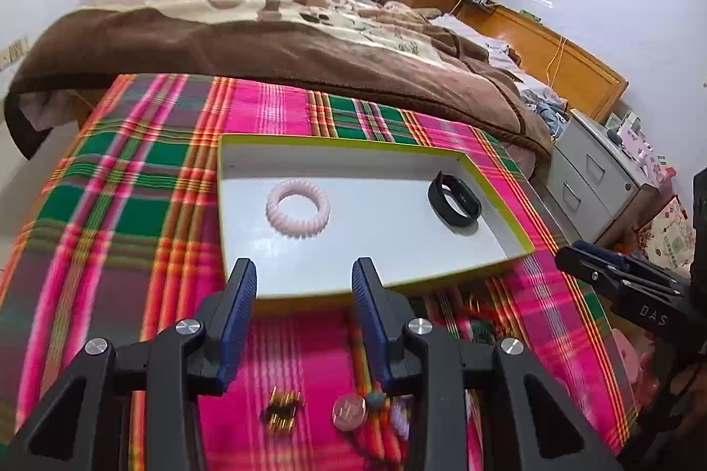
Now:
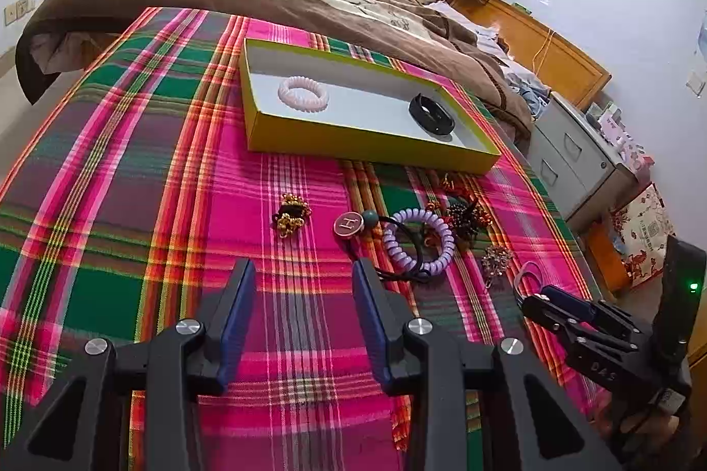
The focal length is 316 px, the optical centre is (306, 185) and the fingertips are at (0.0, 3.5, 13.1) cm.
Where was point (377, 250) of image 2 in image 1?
[383, 429]
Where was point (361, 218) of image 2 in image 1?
[363, 407]
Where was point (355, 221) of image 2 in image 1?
[356, 411]
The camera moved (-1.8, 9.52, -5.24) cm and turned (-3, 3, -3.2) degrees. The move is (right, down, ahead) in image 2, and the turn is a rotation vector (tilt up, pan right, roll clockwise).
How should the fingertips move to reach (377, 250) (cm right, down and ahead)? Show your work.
In image 1: (383, 429)
Lens distortion: too large to triangulate
Depth ~ 20.4 cm
Right of the camera ~ 4.7 cm
Down from the camera ~ 4.4 cm
Offset = (right, down, depth) - fingertips = (4.7, 4.4, 20.4) - (0.0, 3.5, 13.1) = (4.7, 0.9, 7.3) cm
Between the fingers? no
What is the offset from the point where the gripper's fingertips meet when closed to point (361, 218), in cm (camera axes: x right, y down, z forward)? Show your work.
In image 1: (363, 407)
Lens distortion: too large to triangulate
Depth ~ 20.1 cm
Right of the camera = (x - centre x) * depth / focal length = (361 - 306) * 20.1 / 316 = 3.5 cm
Down from the camera = (y - centre y) * depth / focal length = (218 - 185) * 20.1 / 316 = 2.1 cm
Offset = (right, down, depth) - fingertips = (3.5, 2.1, 20.1) - (0.0, 3.5, 13.1) = (3.5, -1.4, 7.0) cm
Between the fingers? no
